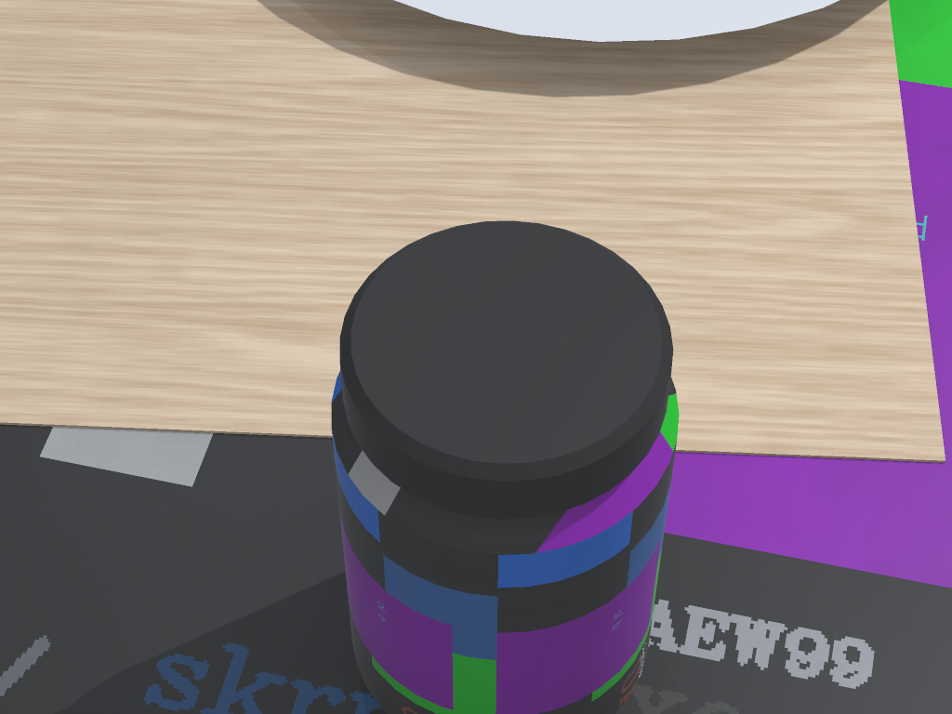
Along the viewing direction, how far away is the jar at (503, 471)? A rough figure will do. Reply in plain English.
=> 310 millimetres from the camera.
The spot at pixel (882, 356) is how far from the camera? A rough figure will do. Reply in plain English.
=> I'd estimate 452 millimetres.
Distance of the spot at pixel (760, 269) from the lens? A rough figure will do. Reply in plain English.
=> It's roughly 468 millimetres from the lens.
